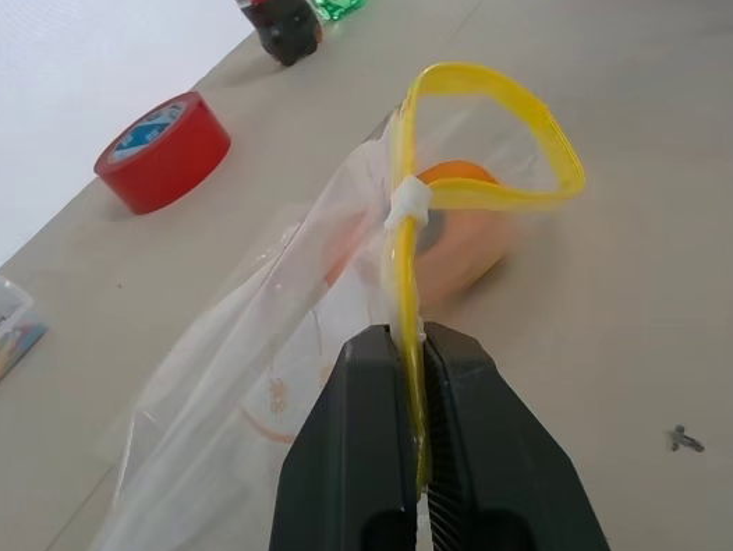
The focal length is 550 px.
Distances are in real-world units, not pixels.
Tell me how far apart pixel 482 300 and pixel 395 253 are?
4.91 inches

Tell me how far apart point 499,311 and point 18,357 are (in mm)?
348

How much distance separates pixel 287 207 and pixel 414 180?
26.0 cm

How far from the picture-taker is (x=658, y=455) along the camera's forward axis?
14.4 centimetres

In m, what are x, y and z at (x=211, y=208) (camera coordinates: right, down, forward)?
(-0.118, -0.051, 0.419)

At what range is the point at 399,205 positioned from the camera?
99 mm

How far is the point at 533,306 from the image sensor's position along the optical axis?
19.9 centimetres

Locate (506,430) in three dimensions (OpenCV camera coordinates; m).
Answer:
(0.017, 0.019, 0.067)

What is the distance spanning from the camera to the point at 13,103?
0.592m

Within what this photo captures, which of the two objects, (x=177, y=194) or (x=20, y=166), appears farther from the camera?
(x=20, y=166)

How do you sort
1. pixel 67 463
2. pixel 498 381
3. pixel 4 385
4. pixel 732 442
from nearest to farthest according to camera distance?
pixel 498 381 → pixel 732 442 → pixel 67 463 → pixel 4 385

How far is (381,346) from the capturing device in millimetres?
82

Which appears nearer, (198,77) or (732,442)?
(732,442)

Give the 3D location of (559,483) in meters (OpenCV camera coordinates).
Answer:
(0.022, 0.024, 0.063)

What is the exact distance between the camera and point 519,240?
226 millimetres

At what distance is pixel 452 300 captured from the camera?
218 millimetres

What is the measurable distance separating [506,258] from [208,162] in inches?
12.76

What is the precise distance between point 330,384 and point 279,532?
2.1 cm

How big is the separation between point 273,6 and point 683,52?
1.268 feet

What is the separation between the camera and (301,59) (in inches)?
22.47

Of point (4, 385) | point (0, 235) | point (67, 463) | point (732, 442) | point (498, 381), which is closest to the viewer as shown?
point (498, 381)

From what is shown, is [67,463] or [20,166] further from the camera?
[20,166]

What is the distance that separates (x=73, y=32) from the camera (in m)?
0.622
